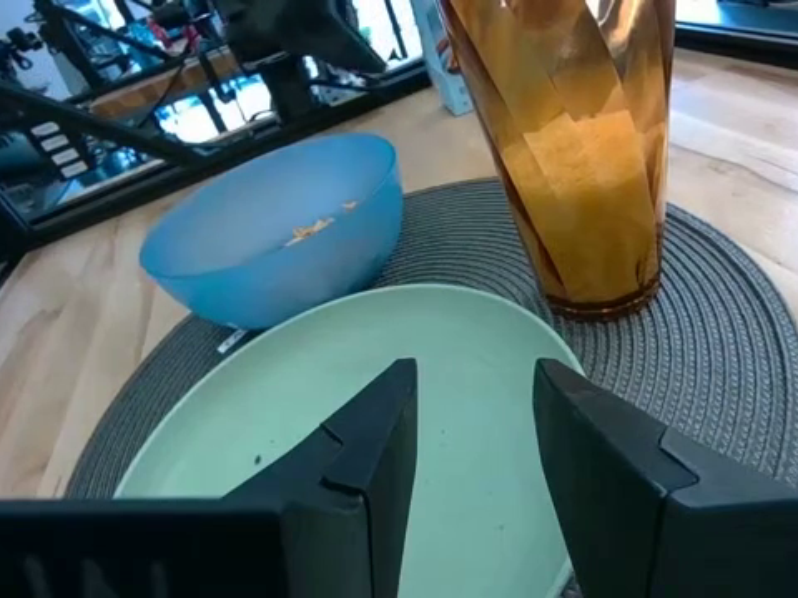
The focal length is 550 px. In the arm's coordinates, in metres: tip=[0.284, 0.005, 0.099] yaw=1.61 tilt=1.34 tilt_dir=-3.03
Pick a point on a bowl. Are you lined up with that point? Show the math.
Bowl: at (281, 225)
Going straight down, the gripper lands: below the image
Error right in the image ≈ -0.155 m
Error up in the image ≈ 0.294 m
Image right, in the arm's axes = (cos(yaw), sin(yaw)) = (cos(1.61), sin(1.61)) = (-0.039, 0.999)
Image up, in the arm's axes = (-sin(yaw), cos(yaw)) = (-0.999, -0.039)
Move = error right × image right + error up × image up = -0.155 × (-0.039, 0.999) + 0.294 × (-0.999, -0.039) = (-0.288, -0.166) m
Goal = tip + move = (0.284, 0.005) + (-0.288, -0.166) = (-0.004, -0.161) m
Length of the move = √((-0.288)² + (-0.166)²) = 0.332 m
Lined up (within 0.02 m)? 0.332 ≥ 0.02, so no
